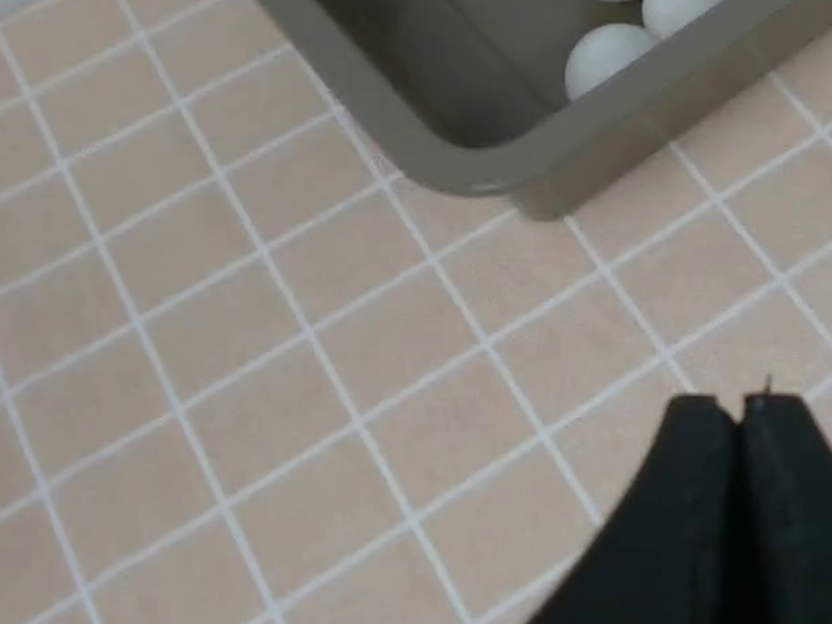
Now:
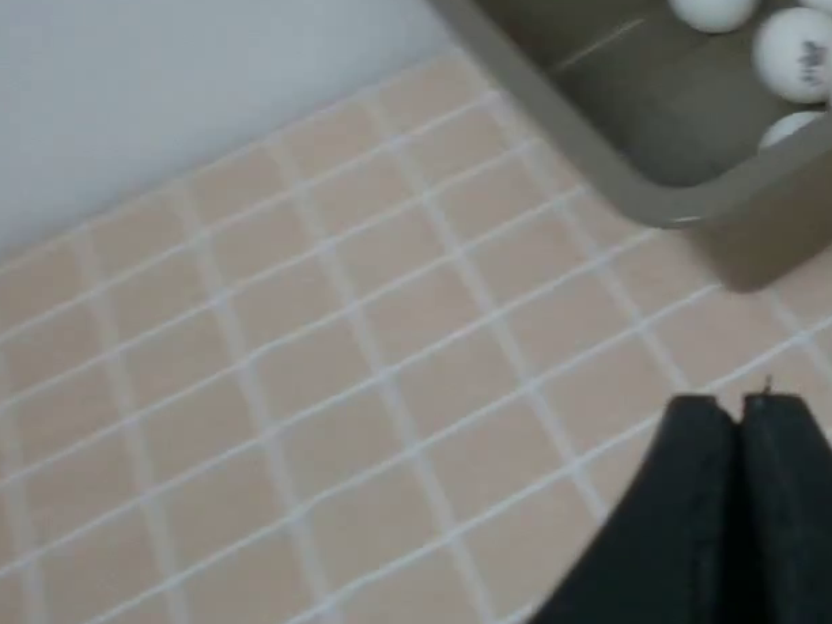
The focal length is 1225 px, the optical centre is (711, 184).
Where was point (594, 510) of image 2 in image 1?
[382, 470]
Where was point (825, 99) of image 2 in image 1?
[638, 2]
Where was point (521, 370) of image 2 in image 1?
[298, 314]
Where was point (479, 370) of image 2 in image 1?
[253, 310]
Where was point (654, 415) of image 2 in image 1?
[447, 359]
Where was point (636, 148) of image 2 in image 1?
[421, 51]
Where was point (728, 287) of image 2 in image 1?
[527, 214]
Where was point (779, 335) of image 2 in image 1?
[582, 268]
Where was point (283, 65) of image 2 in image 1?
out of view
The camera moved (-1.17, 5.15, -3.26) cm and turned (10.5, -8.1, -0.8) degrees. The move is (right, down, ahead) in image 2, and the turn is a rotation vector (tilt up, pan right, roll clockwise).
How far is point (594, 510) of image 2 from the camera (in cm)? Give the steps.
Same point in image 1: (382, 470)
Lens distortion: small
Without the rotation = (382, 470) rotated by (-10.5, 8.1, 0.8) degrees = (543, 705)
Parallax in y = 705 − 510 = 195 px
Pixels from centre = 705 − 184 = 521 px
Depth = (focal length × move down − pixels from centre × move ahead) ÷ parallax = (1225 × 5.15 − 521 × (-3.26)) ÷ 195 = (6308.75 − (-1698.46)) ÷ 195 = 8007.21 ÷ 195 = 41.1 cm
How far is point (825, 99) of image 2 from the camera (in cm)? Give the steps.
Same point in image 1: (638, 2)
Lens distortion: small
Without the rotation = (638, 2) rotated by (-10.5, 8.1, 0.8) degrees = (813, 228)
Parallax in y = 228 − 99 = 129 px
Pixels from centre = 228 − 184 = 44 px
Depth = (focal length × move down − pixels from centre × move ahead) ÷ parallax = (1225 × 5.15 − 44 × (-3.26)) ÷ 129 = (6308.75 − (-143.44)) ÷ 129 = 6452.19 ÷ 129 = 50.0 cm
